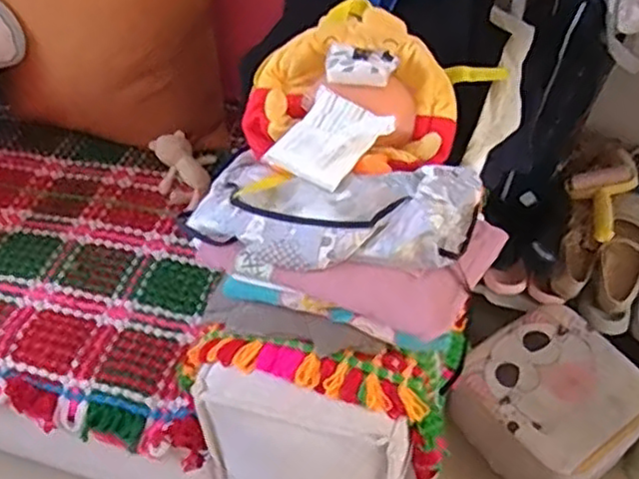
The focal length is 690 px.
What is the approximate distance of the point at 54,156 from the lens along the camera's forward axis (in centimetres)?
121.2

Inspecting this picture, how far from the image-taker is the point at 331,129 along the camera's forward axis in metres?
0.83

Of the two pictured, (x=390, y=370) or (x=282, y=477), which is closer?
(x=390, y=370)

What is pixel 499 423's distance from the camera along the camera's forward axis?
3.602 feet

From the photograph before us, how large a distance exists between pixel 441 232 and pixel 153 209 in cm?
59.8

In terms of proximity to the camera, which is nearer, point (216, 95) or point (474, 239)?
point (474, 239)

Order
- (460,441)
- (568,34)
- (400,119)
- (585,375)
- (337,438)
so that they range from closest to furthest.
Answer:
(337,438) < (400,119) < (568,34) < (585,375) < (460,441)

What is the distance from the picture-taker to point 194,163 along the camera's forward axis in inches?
47.88

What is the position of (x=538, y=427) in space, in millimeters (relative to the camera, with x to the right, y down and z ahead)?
(343, 295, 1085)

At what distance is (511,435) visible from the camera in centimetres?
108.8

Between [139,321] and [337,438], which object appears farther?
[139,321]

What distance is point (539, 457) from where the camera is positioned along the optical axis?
1.05 meters

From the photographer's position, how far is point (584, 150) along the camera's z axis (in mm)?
1375

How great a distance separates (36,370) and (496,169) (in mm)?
708

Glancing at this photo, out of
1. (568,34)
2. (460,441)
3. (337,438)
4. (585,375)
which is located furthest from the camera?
(460,441)

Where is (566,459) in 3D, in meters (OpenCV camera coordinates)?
(0.375, 0.334, 1.051)

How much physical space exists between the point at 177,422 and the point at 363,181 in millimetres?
414

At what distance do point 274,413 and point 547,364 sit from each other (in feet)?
1.86

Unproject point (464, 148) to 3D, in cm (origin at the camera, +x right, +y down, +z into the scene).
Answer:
(18.9, -11.9, 90.2)

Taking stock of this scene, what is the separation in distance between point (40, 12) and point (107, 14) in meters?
0.11

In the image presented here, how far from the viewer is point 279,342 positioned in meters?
0.80

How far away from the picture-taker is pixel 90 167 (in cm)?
121.5

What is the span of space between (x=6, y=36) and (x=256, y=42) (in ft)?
1.39
